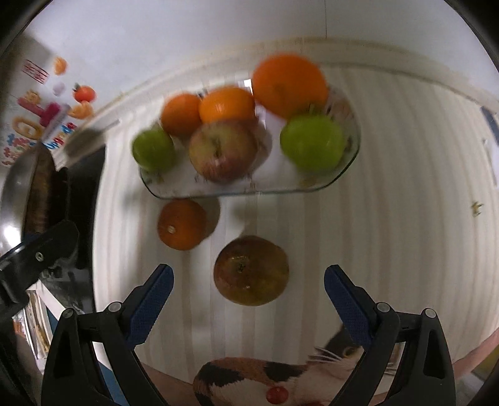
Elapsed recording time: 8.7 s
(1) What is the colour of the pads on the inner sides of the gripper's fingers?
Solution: Dark blue
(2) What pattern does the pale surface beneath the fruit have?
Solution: Stripes
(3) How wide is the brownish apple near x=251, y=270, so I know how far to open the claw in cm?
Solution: To grasp the brownish apple near x=251, y=270, the gripper must open about 6.3 cm.
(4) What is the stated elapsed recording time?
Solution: 8.7 s
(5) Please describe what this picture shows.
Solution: The picture shows a robot gripper above a light striped surface, with a plate of assorted fruit and two further pieces of fruit lying in front of it.
